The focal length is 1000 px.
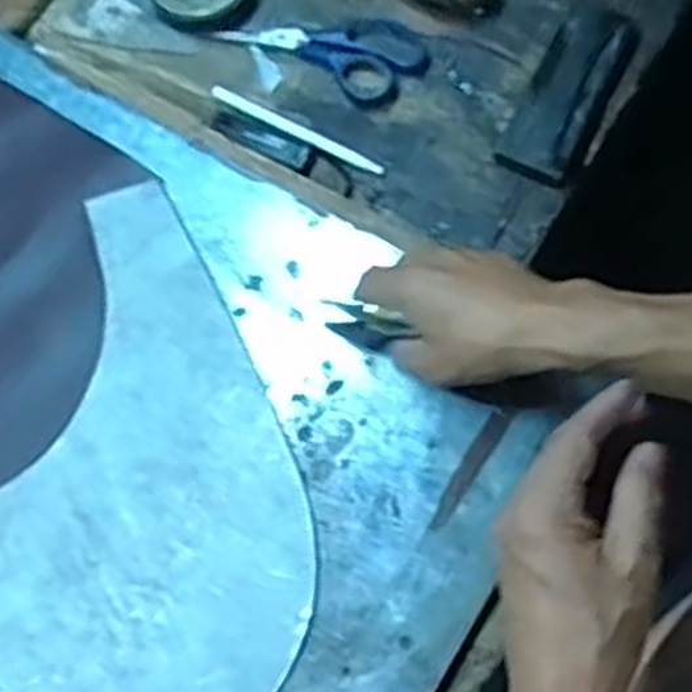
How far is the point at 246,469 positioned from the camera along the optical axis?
60.8 centimetres

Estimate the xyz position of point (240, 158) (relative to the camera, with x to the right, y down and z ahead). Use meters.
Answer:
(-0.072, -0.130, 0.693)

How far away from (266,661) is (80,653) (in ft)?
0.355

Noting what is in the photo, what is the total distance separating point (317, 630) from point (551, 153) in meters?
0.355

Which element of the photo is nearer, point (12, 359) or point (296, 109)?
point (12, 359)

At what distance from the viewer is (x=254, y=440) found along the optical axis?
2.010 ft

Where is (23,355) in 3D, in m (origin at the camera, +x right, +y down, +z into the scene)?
(-0.205, 0.006, 0.654)

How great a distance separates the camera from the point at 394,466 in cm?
59.7

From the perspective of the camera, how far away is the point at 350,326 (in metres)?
0.623

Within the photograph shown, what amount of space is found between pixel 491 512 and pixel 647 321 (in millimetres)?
154

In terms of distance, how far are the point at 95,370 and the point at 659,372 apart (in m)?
0.353

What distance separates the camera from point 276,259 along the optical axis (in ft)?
2.155

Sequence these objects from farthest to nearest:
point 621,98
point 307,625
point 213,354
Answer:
point 621,98
point 213,354
point 307,625

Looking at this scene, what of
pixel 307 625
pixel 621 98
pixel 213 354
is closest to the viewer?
pixel 307 625

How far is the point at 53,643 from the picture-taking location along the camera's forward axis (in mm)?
590

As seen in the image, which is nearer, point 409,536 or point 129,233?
point 409,536

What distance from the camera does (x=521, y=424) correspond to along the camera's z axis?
1.940 ft

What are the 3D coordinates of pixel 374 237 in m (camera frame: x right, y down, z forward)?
(0.019, -0.071, 0.646)

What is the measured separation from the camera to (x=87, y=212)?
686 mm

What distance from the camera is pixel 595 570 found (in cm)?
39.6

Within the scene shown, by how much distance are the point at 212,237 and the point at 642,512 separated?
1.203 feet

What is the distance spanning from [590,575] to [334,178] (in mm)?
389
